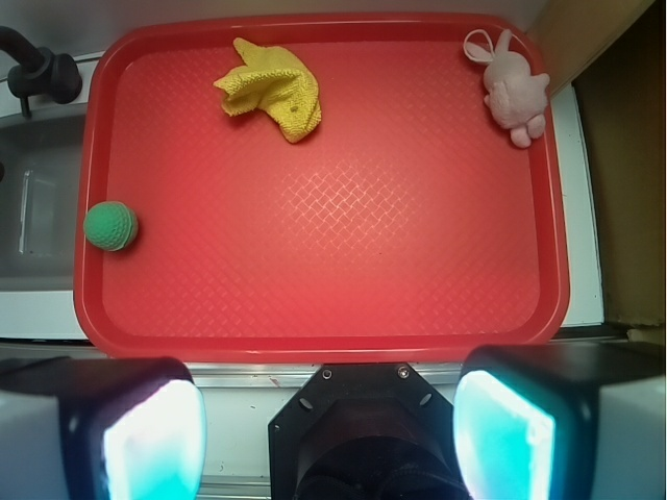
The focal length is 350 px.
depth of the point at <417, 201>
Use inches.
About 12.0in

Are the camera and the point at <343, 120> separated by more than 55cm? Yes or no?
No

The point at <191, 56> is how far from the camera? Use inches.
About 12.7in

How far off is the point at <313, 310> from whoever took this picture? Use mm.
About 297mm

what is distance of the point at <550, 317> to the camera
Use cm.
About 27.7cm

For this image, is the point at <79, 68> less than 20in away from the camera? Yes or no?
Yes

